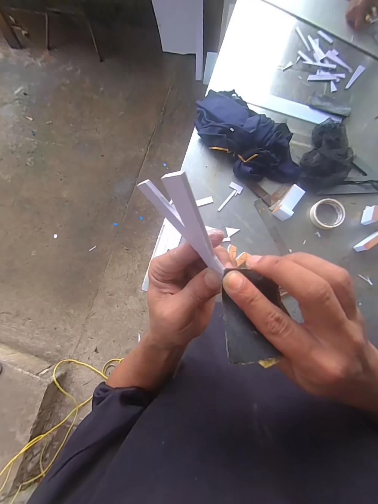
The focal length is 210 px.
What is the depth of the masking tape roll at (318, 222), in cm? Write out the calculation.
Edges: (309, 214), (345, 214)
Real size ≈ 11.3 cm
Size in pixels = 345 − 309 = 36 px
Distance from the camera = focal length × real size / size in pixels = 210 × 11.3 / 36 = 65.9 cm
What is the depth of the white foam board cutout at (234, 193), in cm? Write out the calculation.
Edges: (233, 182), (218, 211)
Real size ≈ 10.8 cm
Size in pixels = √((233 − 218)² + (211 − 182)²) = 33 px
Distance from the camera = focal length × real size / size in pixels = 210 × 10.8 / 33 = 68.7 cm
